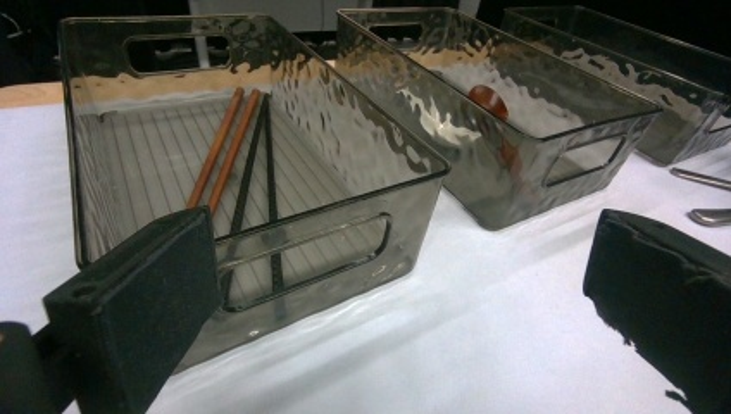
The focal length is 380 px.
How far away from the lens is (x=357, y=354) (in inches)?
7.41

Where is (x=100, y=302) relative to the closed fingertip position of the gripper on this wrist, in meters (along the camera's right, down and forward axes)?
(-0.046, 0.006, -0.062)

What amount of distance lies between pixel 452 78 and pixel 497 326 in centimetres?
34.4

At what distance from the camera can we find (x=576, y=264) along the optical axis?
0.253 meters

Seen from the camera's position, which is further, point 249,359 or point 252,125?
point 252,125

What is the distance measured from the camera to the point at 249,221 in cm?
24.6

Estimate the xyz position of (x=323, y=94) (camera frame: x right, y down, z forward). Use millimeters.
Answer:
(-32, -85, 280)

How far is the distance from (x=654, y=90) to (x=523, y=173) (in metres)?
0.235

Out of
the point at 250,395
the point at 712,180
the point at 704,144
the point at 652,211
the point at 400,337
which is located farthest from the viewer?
the point at 704,144

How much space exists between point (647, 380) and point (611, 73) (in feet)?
1.042

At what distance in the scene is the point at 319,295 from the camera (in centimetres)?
19.2

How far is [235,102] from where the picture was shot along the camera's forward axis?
348 millimetres

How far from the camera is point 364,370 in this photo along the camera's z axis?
18.3cm

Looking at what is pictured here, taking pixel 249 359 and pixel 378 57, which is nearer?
pixel 249 359

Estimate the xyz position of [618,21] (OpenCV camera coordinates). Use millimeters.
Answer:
(339, -251, 499)

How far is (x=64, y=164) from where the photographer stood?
0.879 ft

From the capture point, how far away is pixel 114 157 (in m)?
0.278

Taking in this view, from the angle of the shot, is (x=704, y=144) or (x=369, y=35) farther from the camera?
(x=704, y=144)

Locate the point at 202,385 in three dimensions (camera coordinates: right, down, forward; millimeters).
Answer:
(-74, 80, 168)

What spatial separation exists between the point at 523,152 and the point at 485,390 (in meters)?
0.134

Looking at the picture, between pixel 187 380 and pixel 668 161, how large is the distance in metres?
0.445

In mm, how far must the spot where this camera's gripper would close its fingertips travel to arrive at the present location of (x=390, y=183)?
122

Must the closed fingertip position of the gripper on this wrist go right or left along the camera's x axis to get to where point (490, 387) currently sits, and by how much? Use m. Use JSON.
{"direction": "right", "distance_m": 0.052}

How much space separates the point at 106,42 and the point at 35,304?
0.674 ft

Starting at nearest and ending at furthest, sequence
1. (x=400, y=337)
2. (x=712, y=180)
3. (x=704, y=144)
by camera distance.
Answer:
(x=400, y=337)
(x=712, y=180)
(x=704, y=144)

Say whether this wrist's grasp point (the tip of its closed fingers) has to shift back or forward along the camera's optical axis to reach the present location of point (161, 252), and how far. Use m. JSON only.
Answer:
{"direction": "back", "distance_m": 0.049}

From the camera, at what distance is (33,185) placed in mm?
248
